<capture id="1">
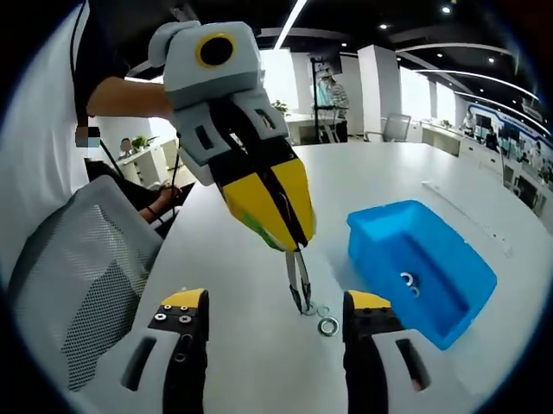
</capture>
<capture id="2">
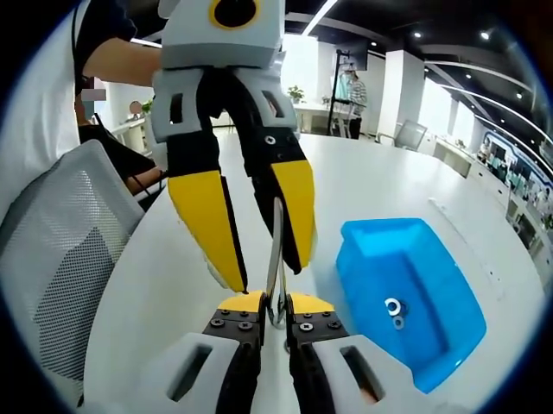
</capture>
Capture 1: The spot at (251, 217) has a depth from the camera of 3.6 in.
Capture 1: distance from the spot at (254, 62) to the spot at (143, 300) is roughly 10.8 in
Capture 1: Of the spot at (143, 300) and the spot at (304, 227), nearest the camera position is the spot at (304, 227).
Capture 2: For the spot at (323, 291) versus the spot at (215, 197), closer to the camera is the spot at (215, 197).
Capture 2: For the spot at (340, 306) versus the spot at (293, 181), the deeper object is the spot at (340, 306).
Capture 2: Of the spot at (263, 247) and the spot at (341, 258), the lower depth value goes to the spot at (341, 258).
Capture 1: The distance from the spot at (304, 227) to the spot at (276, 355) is 4.5 in.
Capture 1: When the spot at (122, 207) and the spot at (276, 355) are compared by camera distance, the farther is the spot at (122, 207).
